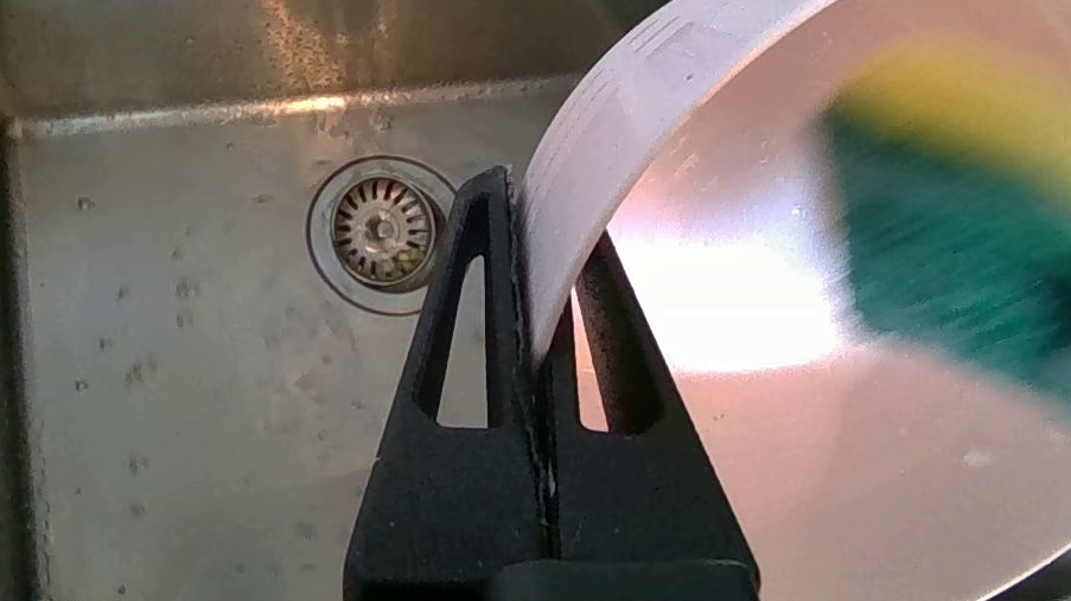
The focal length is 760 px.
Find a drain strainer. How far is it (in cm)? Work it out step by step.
Location: (384, 198)
Opposite edges: (351, 302), (395, 158)
Apparent size = √((395 − 351)² + (302 − 158)²) = 151 px
Physical size ≈ 11.1 cm
Distance from the camera = focal length × physical size / apparent size = 760 × 11.1 / 151 = 55.9 cm
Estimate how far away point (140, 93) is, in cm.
49.5
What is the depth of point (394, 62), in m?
0.53
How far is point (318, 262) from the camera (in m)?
0.52
